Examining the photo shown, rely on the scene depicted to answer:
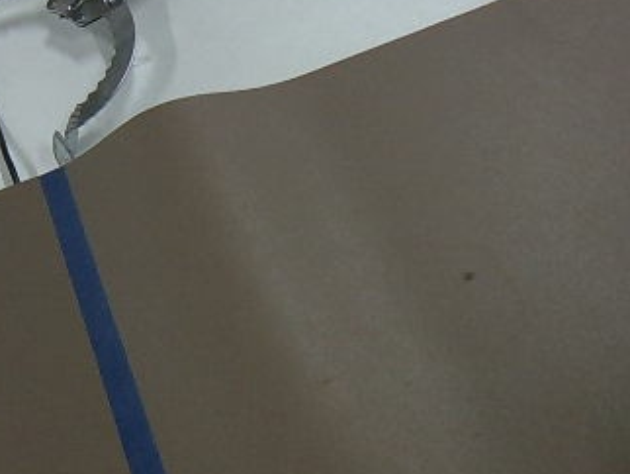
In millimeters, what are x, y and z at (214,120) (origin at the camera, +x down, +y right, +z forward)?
(-45, -39, 360)

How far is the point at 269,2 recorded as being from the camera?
564mm

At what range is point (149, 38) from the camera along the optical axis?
0.558 metres

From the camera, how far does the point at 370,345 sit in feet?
0.965

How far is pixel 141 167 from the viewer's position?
1.153 ft

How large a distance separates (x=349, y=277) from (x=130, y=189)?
9.4 centimetres

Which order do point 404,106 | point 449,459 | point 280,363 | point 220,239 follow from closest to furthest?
point 449,459 < point 280,363 < point 220,239 < point 404,106

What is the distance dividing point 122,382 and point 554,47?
209 millimetres

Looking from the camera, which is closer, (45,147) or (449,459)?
(449,459)

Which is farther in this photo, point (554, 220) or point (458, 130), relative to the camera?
point (458, 130)

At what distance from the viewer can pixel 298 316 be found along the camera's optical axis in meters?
0.304

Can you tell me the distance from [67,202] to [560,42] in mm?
201

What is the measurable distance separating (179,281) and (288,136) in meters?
0.074

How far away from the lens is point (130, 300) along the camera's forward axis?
0.318m

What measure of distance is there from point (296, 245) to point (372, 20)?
0.260m

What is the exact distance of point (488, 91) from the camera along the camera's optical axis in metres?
0.353

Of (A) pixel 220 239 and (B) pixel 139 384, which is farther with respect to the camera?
(A) pixel 220 239

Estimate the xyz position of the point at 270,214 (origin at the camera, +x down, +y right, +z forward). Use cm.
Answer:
(-0.8, -1.6, 33.2)

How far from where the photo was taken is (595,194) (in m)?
0.318

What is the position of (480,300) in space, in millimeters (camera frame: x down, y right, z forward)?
(21, 55, 299)

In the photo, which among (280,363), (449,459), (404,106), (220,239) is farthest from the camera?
(404,106)

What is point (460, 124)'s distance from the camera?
34.5 centimetres

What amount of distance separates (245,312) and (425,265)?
6.3 cm
